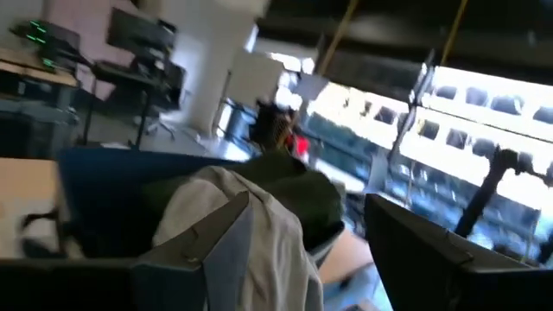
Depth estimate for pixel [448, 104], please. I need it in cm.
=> 304.9 centimetres
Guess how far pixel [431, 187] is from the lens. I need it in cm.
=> 307.2 centimetres
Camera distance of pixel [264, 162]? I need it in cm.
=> 55.0 centimetres
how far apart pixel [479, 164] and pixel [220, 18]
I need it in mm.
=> 3880 millimetres
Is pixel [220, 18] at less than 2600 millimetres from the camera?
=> No
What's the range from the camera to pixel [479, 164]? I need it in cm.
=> 286.8 centimetres
